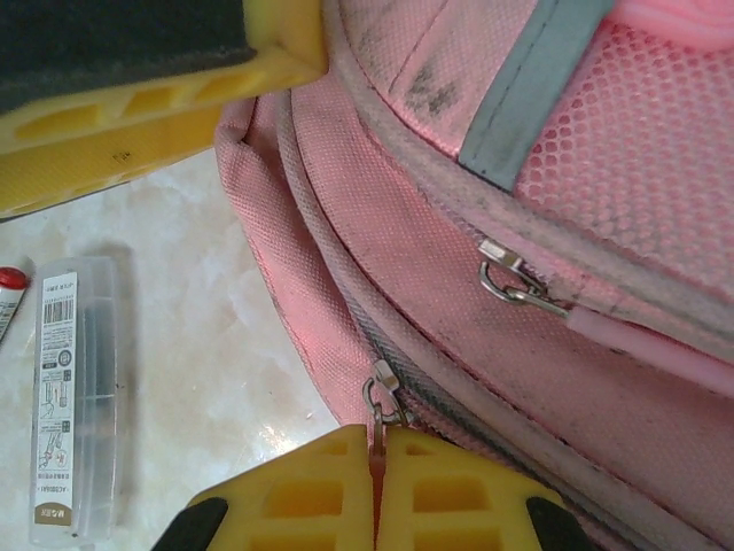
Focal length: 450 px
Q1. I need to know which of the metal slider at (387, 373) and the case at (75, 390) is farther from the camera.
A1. The case

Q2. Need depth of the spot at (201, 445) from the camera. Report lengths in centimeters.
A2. Around 19.2 centimeters

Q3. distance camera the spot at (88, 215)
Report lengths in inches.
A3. Around 9.4 inches

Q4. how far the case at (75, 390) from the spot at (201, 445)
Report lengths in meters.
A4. Around 0.063 meters

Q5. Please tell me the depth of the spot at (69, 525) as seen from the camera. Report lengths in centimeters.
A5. Around 19.1 centimeters

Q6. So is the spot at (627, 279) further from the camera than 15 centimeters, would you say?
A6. No

